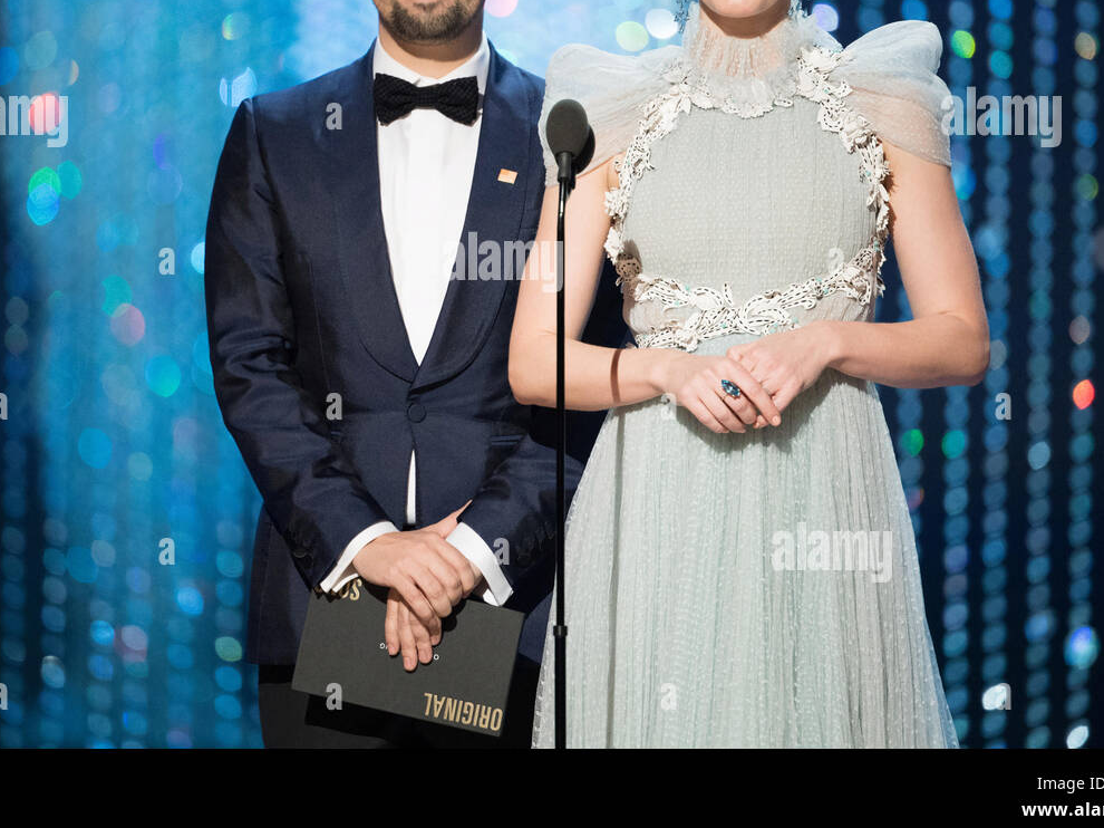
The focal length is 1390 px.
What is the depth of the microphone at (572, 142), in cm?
207.2
